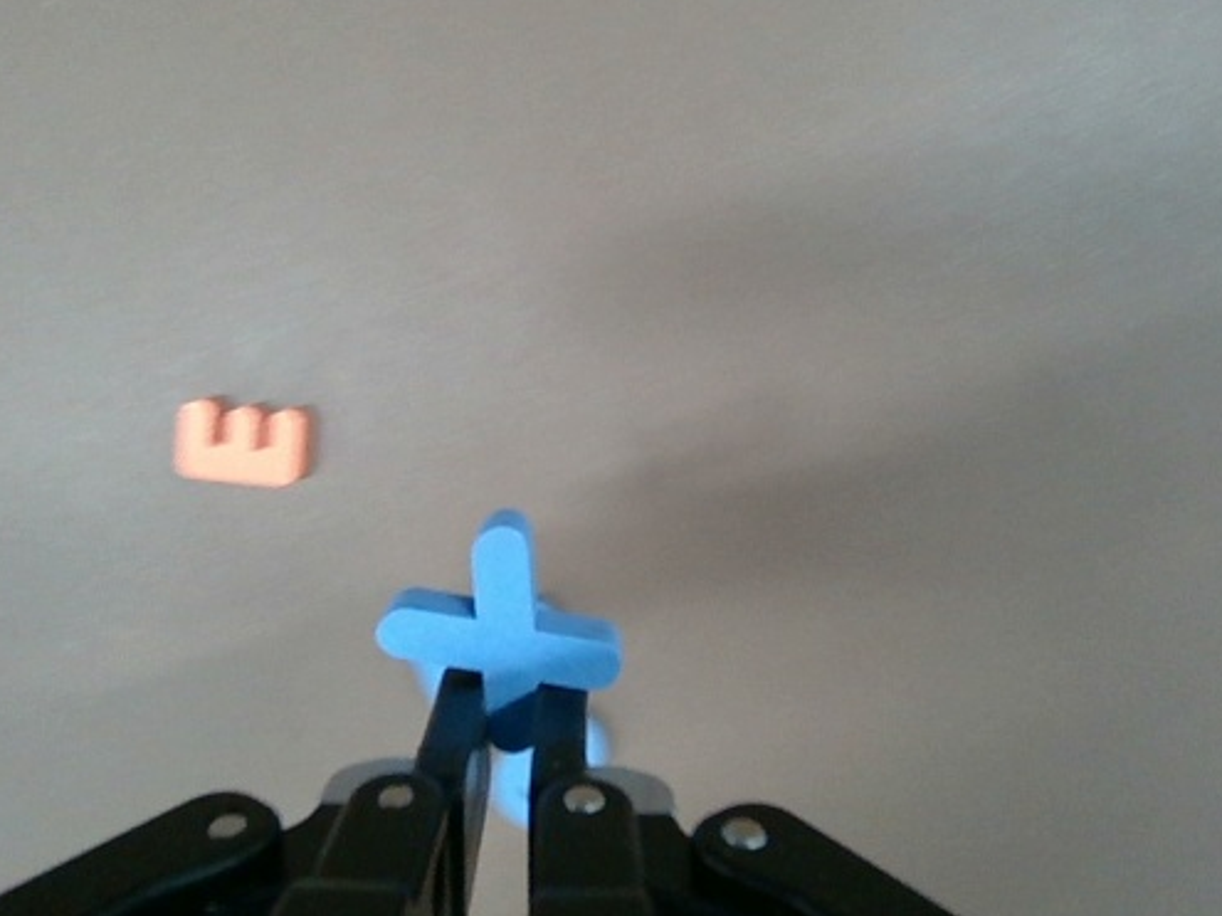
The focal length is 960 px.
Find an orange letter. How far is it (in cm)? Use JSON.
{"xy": [243, 440], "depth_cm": 24.9}
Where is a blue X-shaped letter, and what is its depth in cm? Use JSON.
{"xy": [502, 628], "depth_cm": 14.9}
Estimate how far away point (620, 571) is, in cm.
25.7
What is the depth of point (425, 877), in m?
0.105
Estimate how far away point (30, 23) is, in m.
0.248
